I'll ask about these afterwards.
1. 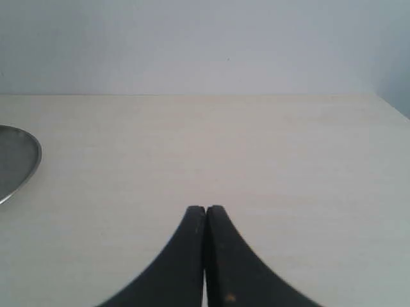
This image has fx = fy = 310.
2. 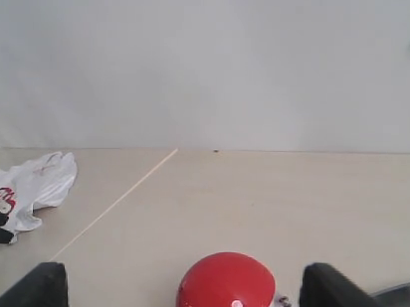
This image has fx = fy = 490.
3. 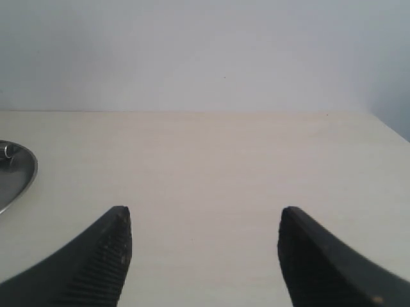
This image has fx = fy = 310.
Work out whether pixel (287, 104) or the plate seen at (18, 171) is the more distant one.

pixel (287, 104)

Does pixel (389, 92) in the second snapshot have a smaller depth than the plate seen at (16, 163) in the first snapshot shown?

no

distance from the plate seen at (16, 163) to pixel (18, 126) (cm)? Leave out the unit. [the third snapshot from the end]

12.8

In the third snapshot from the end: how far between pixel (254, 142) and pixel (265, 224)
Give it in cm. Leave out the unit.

17.6

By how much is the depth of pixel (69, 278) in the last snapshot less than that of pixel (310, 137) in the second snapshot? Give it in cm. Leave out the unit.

55.6

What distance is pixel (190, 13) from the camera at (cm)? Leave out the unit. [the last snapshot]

56.7

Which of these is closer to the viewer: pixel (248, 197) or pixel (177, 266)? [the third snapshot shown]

pixel (177, 266)

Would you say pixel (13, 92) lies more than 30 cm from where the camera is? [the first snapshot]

yes

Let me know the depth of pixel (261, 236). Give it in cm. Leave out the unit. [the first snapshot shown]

34.6

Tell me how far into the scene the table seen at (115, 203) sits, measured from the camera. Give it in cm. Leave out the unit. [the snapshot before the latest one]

81.6

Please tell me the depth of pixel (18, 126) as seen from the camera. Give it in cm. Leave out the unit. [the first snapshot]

54.0

